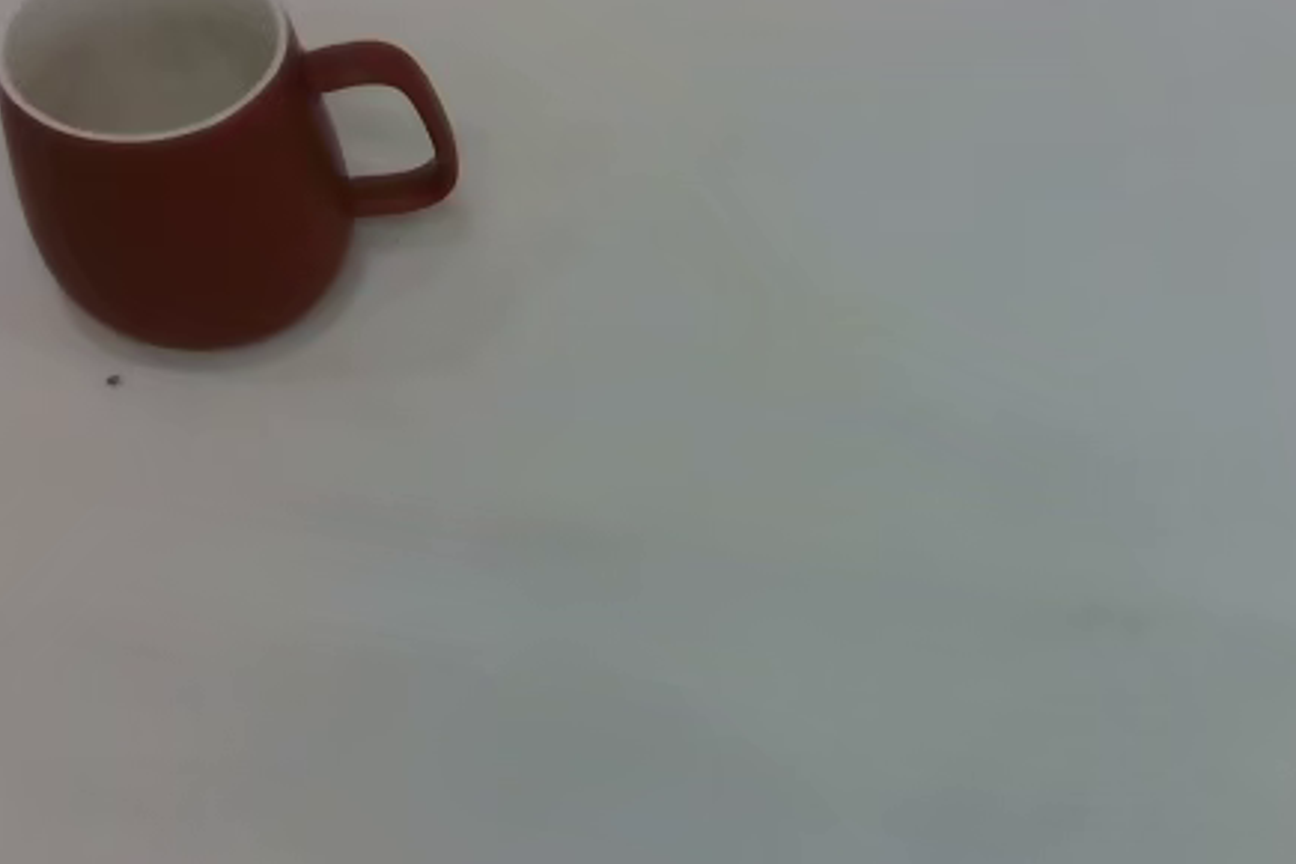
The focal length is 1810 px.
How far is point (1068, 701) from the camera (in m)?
0.529
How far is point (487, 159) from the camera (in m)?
0.619
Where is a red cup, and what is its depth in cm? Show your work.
Pixel: (186, 195)
Endpoints: (44, 256), (299, 44)
Size in pixels = √((299 − 44)² + (256 − 44)²) = 332 px
Actual size ≈ 9.9 cm
Depth = focal length × actual size / size in pixels = 1810 × 9.9 / 332 = 54.0 cm
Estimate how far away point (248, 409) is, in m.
0.560
